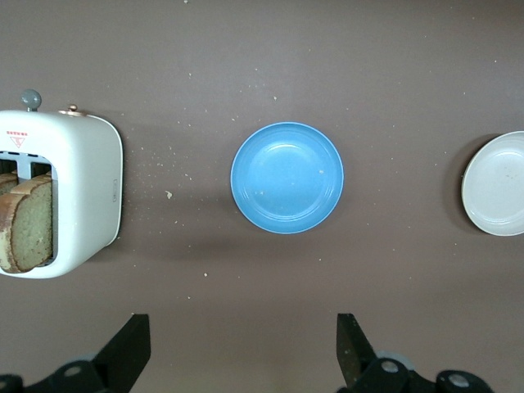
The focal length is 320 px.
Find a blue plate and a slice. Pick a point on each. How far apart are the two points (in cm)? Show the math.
Blue plate: at (286, 171), depth ≈ 57.1 cm
Slice: at (26, 214), depth ≈ 36.2 cm
Difference in the image plane ≈ 32.1 cm
Depth difference = 57.1 - 36.2 = 20.9 cm
Straight-line distance = √(difference in the image plane² + depth difference²) = √(32.1² + 20.9²) = 38.3 cm
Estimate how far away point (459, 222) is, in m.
0.62
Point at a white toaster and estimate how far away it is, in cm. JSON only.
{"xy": [74, 143], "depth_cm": 40.3}
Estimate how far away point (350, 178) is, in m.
0.59
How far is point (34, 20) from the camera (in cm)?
50.2
